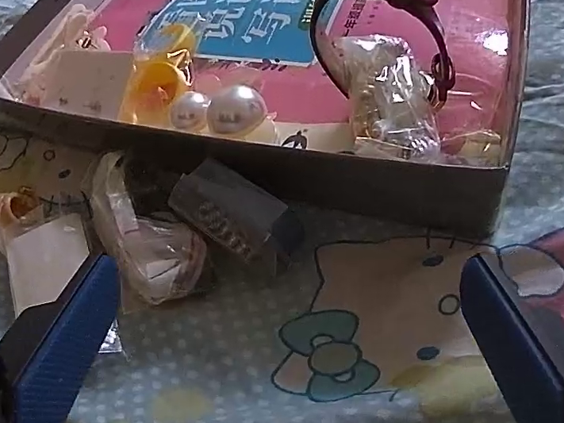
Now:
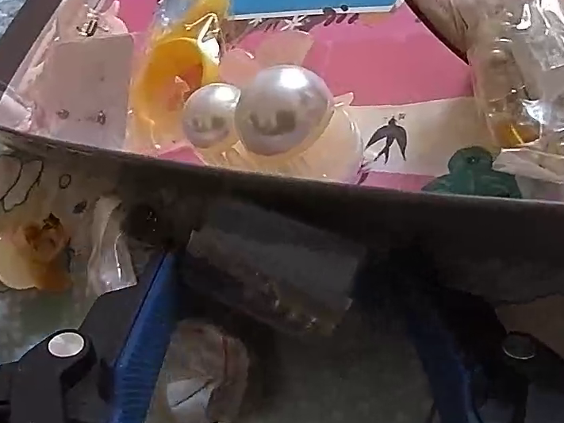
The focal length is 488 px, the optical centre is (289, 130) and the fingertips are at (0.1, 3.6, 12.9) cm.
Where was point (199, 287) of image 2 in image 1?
[179, 211]
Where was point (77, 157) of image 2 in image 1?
[66, 136]
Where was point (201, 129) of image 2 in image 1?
[182, 118]
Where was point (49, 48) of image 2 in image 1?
[51, 52]
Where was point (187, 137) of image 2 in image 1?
[172, 122]
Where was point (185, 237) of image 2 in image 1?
[164, 183]
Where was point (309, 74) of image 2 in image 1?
[255, 92]
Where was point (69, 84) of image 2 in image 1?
[78, 80]
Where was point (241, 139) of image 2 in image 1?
[208, 125]
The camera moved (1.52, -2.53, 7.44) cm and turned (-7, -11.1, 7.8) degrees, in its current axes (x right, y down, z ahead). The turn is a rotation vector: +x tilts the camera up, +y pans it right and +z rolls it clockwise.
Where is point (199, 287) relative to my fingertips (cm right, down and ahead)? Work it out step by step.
Same point in image 1: (179, 211)
Lens distortion: small
Corrected for the turn = (179, 211) rotated by (7, 11.1, -7.8) degrees = (284, 157)
Disparity in y = 157 - 287 = -130 px
Pixels from centre = 157 - 130 = 27 px
Depth = (focal length * move down - pixels from centre * move ahead) / disparity = (488 * (-2.53) - 27 * 7.44) / (-130) = (-1234.64 - 200.88) / (-130) = -1435.52 / (-130) = 11.0 cm
Right of the camera ~ -2.1 cm
Down from the camera ~ 3.7 cm
From the fingertips = (right, down, depth) - fingertips = (-2.1, 3.7, 11.0) - (0.1, 3.6, 12.9) = (-2.2, 0.1, -1.9) cm
Would closing now pinch that exact spot? maybe
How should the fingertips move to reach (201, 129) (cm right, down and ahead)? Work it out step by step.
Same point in image 1: (182, 118)
Lens distortion: small
Corrected for the turn = (182, 118) rotated by (7, 11.1, -7.8) degrees = (273, 67)
Disparity in x = 273 - 201 = 72 px
Pixels from centre = 273 - 289 = -16 px
Depth = (focal length * move right - pixels from centre * move ahead) / disparity = (488 * 1.52 - (-16) * 7.44) / 72 = (741.76 - (-119.04)) / 72 = 860.8 / 72 = 12.0 cm
Right of the camera = (x - centre x) * depth / focal length = (201 - 289) * 12.0 / 488 = -2.2 cm
Down from the camera = (y - centre y) * depth / focal length = (129 - 130) * 12.0 / 488 = 0.0 cm
From the fingertips = (right, down, depth) - fingertips = (-2.2, 0.0, 12.0) - (0.1, 3.6, 12.9) = (-2.3, -3.6, -0.9) cm
Would closing now pinch that exact spot? no
